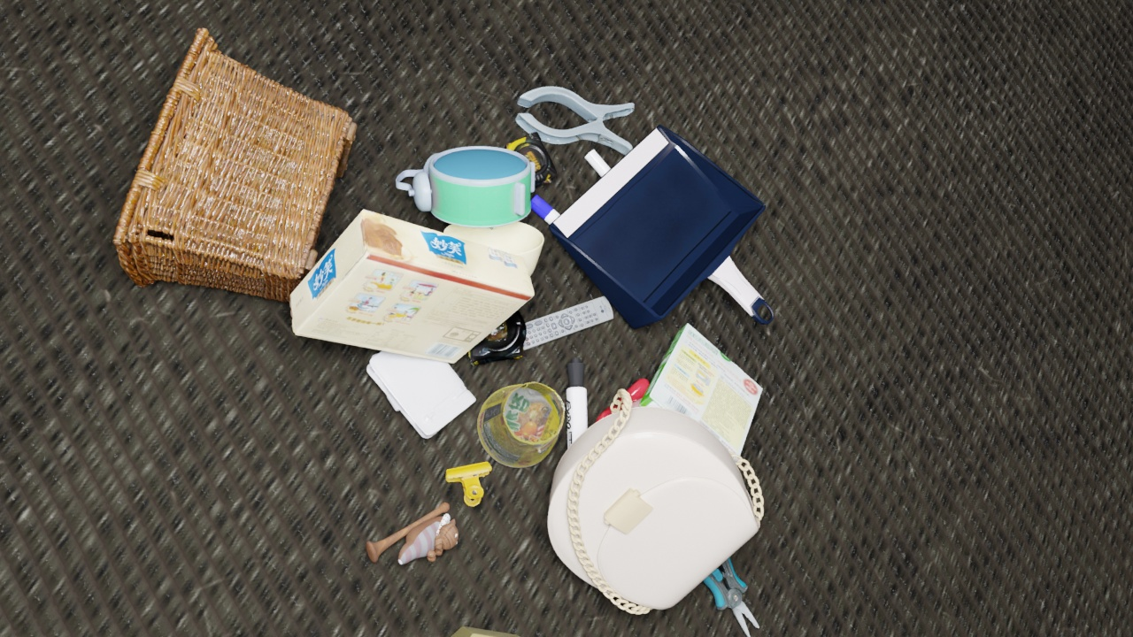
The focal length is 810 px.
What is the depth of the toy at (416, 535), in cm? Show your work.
Edge pixels: (372, 562), (453, 520)
Real size ≈ 10.1 cm
Apparent size = √((453 − 372)² + (562 − 520)²) = 91 px
Distance from the camera = focal length × real size / apparent size = 810 × 10.1 / 91 = 89.9 cm
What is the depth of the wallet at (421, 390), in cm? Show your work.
Edge pixels: (373, 354), (438, 432)
Real size ≈ 11.8 cm
Apparent size = √((438 − 373)² + (432 − 354)²) = 102 px
Distance from the camera = focal length × real size / apparent size = 810 × 11.8 / 102 = 93.7 cm
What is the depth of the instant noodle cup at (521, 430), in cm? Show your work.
Edge pixels: (477, 424), (564, 424)
Real size ≈ 9.8 cm
Apparent size = 564 − 477 = 87 px
Distance from the camera = focal length × real size / apparent size = 810 × 9.8 / 87 = 91.2 cm
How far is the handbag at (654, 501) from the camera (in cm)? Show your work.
Edge pixels: (576, 439), (727, 559)
Real size ≈ 21.4 cm
Apparent size = √((727 − 576)² + (559 − 439)²) = 193 px
Distance from the camera = focal length × real size / apparent size = 810 × 21.4 / 193 = 89.8 cm
